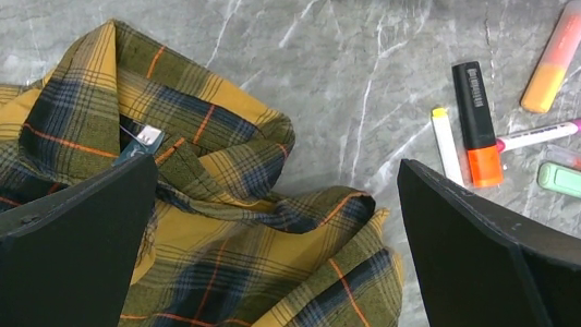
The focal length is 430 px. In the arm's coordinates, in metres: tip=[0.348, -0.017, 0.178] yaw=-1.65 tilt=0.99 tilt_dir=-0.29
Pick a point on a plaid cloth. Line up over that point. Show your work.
Plaid cloth: pixel (251, 288)
Spot straight below the gripper: (226, 158)
Offset right in the image ≈ 0.021 m
Offset up in the image ≈ -0.087 m
Image right, in the arm's axes = (cos(yaw), sin(yaw)) = (cos(-1.65), sin(-1.65)) = (-0.079, -0.997)
Image up, in the arm's axes = (-sin(yaw), cos(yaw)) = (0.997, -0.079)
Move = offset right × image right + offset up × image up = 0.021 × (-0.079, -0.997) + (-0.087) × (0.997, -0.079) = (-0.088, -0.014) m
Target = tip + move = (0.348, -0.017) + (-0.088, -0.014) = (0.260, -0.031) m
Distance to move = √((-0.088)² + (-0.014)²) = 0.089 m
Already lined up (within 0.02 m)? 0.089 ≥ 0.02, so no
